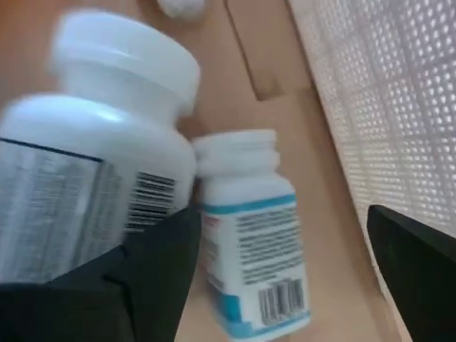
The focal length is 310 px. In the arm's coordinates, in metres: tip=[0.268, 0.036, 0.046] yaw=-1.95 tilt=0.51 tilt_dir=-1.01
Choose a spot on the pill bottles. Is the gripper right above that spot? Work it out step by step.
Pill bottles: at (245, 223)
Spot straight below the gripper: (280, 220)
Offset right in the picture ≈ -0.014 m
Offset up in the picture ≈ -0.001 m
Picture right, in the arm's axes = (cos(yaw), sin(yaw)) = (cos(-1.95), sin(-1.95)) = (-0.370, -0.929)
Picture up, in the arm's axes = (-sin(yaw), cos(yaw)) = (0.929, -0.370)
Move = offset right × picture right + offset up × picture up = -0.014 × (-0.370, -0.929) + (-0.001) × (0.929, -0.370) = (0.004, 0.013) m
New position = tip + move = (0.268, 0.036) + (0.004, 0.013) = (0.272, 0.049) m
Length of the move = √(0.004² + 0.013²) = 0.014 m
Lined up (within 0.02 m)? 0.014 < 0.02, so yes
